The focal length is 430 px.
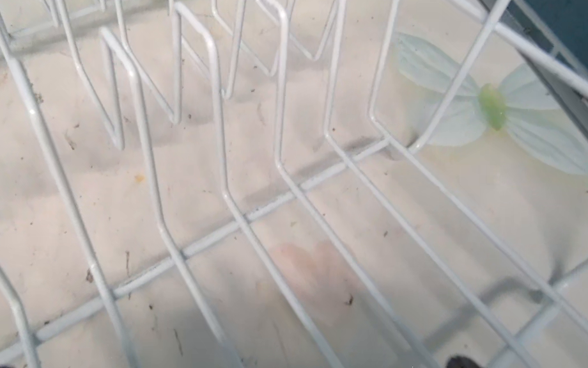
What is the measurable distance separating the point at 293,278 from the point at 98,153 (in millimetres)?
104

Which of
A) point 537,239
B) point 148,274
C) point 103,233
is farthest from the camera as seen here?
point 537,239

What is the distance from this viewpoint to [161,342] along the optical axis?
0.156 m

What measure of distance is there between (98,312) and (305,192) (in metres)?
0.098

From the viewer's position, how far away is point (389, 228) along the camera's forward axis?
0.197 meters

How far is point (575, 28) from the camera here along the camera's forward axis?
0.336m

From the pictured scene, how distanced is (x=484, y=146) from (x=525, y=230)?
1.70 inches

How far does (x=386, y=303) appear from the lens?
172 mm

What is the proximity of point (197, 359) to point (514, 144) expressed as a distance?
181 mm

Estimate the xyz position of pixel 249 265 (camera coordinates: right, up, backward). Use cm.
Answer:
(-1.9, -3.0, -17.7)

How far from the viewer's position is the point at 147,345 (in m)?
0.154

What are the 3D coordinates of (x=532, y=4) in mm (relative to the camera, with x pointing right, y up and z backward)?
(185, 135, -366)

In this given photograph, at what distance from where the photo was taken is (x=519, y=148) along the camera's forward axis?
0.235 m

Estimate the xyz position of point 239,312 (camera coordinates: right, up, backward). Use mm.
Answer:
(-22, -45, -166)

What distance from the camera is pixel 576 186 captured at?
0.227 m

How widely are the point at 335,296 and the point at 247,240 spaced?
4.0cm

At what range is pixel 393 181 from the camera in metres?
0.211

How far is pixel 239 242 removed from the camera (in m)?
0.182

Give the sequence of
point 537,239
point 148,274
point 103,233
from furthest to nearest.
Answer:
point 537,239 > point 103,233 > point 148,274

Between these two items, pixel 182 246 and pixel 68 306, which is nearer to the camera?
pixel 68 306

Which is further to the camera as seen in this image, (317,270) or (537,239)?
(537,239)

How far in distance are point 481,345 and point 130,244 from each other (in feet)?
0.450

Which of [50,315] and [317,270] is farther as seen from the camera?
[317,270]
